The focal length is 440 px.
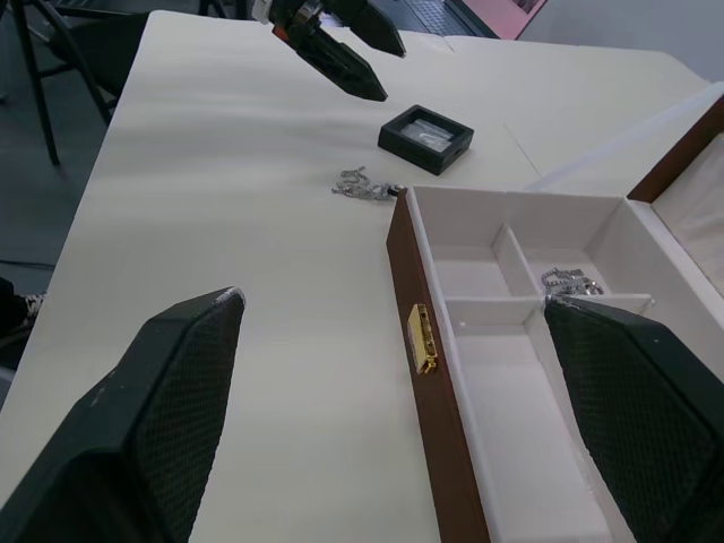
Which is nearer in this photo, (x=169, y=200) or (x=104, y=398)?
(x=104, y=398)

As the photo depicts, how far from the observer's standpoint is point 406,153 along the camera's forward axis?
1.342 feet

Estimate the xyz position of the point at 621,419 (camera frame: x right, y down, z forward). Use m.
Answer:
(0.045, 0.025, 0.075)

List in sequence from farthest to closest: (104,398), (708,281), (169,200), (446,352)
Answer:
(169,200)
(708,281)
(446,352)
(104,398)

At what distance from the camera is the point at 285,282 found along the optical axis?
0.965 feet

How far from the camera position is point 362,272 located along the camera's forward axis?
1.016ft

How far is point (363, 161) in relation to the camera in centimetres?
40.4

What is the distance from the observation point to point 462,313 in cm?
27.3

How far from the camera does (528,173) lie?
1.406 feet

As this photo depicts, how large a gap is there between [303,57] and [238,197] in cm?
12.1

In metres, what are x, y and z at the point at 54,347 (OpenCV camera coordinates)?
(-0.169, 0.043, 0.243)

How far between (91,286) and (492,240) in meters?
0.27

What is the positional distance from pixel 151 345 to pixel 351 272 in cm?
24.2

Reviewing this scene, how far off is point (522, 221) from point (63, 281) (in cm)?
30.6

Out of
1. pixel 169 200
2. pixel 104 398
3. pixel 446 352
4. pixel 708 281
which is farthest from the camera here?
pixel 169 200

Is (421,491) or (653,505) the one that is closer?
(653,505)

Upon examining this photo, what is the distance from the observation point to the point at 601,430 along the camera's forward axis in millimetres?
81

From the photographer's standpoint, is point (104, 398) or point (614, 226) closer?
point (104, 398)

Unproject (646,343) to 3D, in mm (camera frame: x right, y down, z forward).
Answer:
(47, 12, 71)

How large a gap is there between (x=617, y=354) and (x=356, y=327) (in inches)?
8.21

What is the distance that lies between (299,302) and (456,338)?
10.1 centimetres

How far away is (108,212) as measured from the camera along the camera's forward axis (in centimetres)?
31.7

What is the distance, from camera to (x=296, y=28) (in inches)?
12.86
